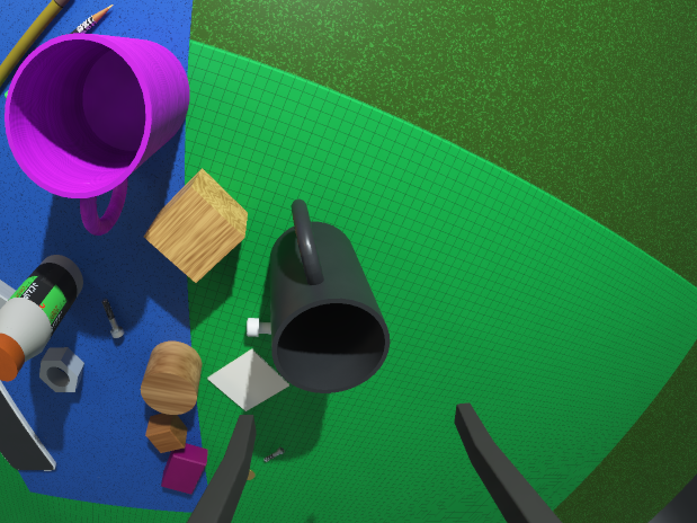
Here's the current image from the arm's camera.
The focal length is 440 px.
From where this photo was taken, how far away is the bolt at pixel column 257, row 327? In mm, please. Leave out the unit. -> 351
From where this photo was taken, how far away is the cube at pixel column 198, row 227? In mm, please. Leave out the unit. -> 270
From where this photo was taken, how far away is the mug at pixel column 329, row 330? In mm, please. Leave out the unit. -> 317
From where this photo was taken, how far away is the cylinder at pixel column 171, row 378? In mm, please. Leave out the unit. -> 324
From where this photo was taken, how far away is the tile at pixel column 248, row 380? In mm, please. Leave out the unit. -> 389
